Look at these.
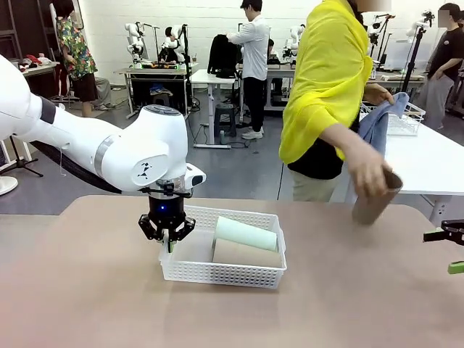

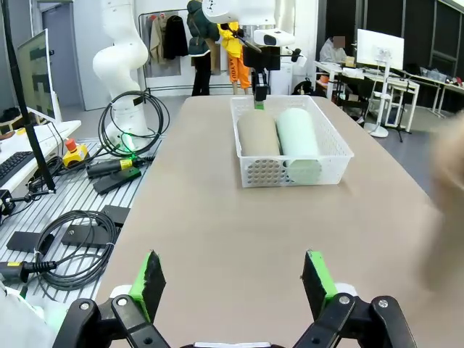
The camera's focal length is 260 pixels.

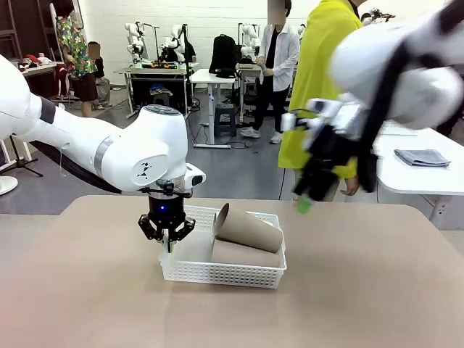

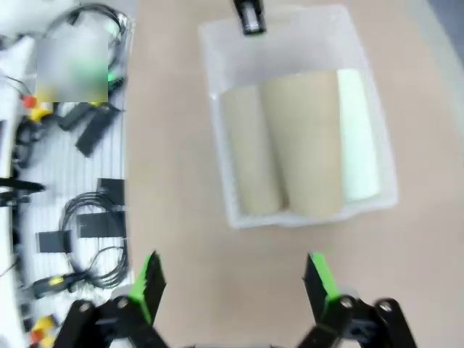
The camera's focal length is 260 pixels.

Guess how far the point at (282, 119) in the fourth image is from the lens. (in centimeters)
26 cm
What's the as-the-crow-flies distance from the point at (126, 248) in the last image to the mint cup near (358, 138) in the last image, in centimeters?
51 cm
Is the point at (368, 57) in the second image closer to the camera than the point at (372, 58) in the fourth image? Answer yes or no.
No
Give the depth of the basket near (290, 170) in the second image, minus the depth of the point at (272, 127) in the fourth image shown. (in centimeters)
17 cm
